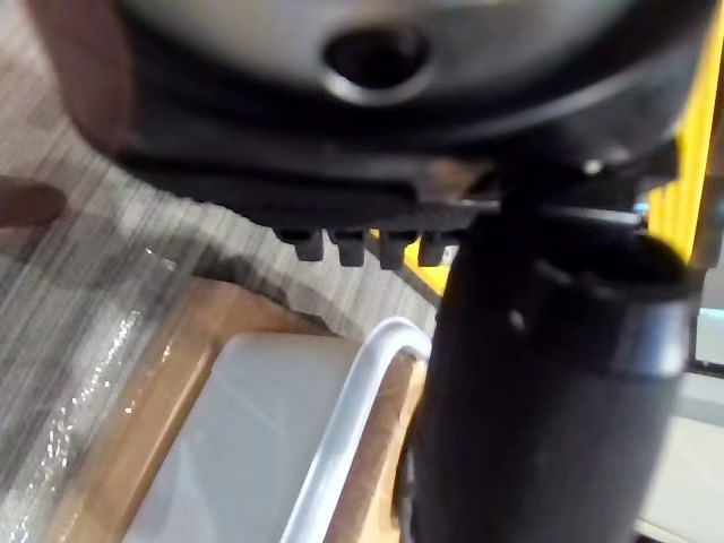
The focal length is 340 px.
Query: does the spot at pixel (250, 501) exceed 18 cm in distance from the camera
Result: yes
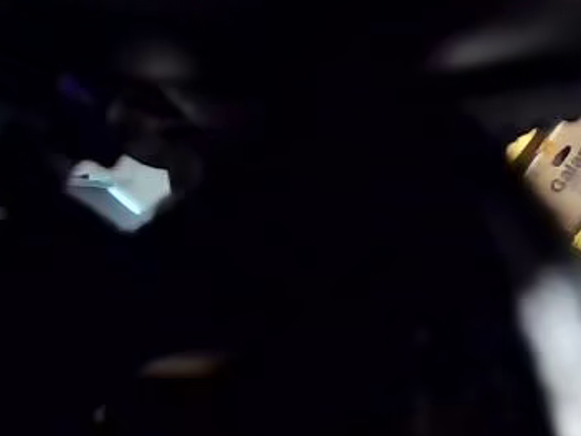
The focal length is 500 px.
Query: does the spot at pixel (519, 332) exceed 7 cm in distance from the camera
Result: no
